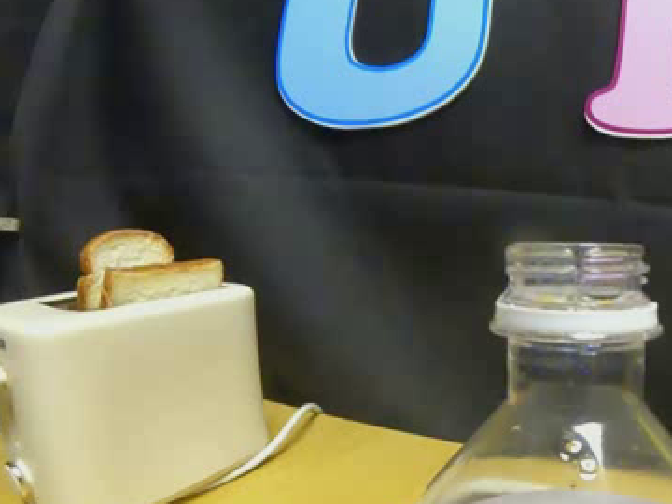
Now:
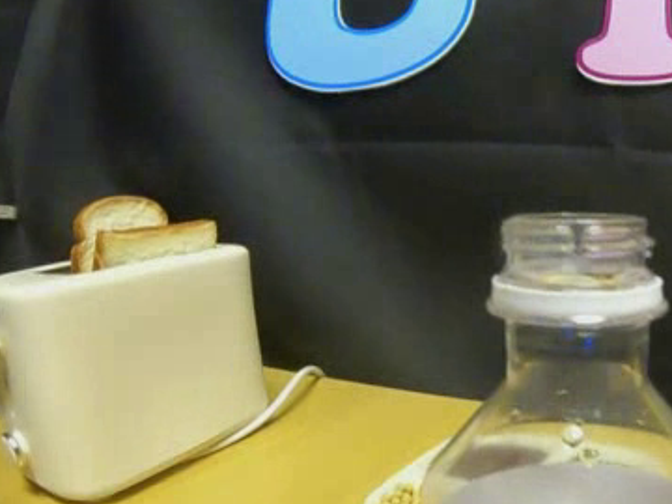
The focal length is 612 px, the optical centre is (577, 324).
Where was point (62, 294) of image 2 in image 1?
[68, 329]
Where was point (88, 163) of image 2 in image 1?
[93, 183]
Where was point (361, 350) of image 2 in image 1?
[362, 391]
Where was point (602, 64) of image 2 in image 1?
[609, 115]
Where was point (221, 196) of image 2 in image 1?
[227, 229]
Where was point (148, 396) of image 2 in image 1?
[153, 433]
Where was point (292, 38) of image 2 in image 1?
[303, 69]
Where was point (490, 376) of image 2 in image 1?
[485, 417]
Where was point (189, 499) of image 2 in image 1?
out of view
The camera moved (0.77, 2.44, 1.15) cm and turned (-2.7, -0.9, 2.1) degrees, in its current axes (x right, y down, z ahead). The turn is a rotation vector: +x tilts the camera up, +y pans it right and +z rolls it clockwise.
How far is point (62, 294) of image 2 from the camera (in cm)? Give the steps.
In image 1: (68, 329)
Lens distortion: too large to triangulate
Depth by eye ~ 27.4 cm
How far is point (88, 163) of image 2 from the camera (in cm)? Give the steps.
In image 1: (93, 183)
Lens distortion: too large to triangulate
Depth by eye ~ 71.5 cm
